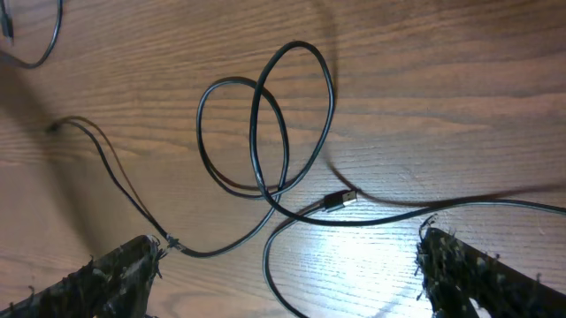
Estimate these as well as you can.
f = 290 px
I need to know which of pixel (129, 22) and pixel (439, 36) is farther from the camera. Pixel (129, 22).
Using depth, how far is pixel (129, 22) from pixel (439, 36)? 13 in.
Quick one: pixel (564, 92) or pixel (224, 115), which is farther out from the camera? Pixel (224, 115).
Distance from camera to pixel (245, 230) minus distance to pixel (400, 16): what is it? 4 in.
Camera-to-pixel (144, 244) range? 4 in.
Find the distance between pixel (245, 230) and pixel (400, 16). 10 in.
